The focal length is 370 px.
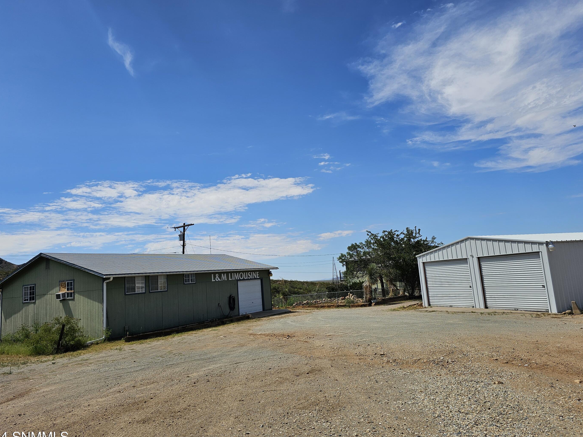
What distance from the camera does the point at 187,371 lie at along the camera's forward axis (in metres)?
8.18

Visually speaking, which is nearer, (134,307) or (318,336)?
(318,336)

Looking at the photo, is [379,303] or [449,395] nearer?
[449,395]

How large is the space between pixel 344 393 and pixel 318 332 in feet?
23.9

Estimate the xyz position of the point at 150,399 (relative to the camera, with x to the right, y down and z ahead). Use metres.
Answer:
(-2.35, 3.03, 6.20)

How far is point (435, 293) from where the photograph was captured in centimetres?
2109

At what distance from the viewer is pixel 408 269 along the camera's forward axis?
2836 cm

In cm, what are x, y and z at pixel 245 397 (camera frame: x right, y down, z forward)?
(-75, 291, 604)

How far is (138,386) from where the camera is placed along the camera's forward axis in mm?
7158

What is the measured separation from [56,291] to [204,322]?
22.8 feet

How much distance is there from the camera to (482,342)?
9274 millimetres

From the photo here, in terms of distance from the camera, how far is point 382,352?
8.79 m

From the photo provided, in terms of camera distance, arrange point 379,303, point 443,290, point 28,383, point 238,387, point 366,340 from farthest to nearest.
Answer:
point 379,303 > point 443,290 > point 366,340 > point 28,383 > point 238,387

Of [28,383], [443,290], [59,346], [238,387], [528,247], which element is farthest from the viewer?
[443,290]

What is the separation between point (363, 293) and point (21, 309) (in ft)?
71.8

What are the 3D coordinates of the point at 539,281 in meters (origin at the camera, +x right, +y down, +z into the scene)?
(10.43, 2.69, 15.83)

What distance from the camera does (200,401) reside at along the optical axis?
5954mm

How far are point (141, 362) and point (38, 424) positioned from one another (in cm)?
454

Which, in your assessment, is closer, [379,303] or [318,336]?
[318,336]

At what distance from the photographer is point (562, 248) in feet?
52.2

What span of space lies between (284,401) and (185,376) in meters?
2.94

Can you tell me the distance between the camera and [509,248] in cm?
1698

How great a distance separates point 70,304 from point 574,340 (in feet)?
60.4
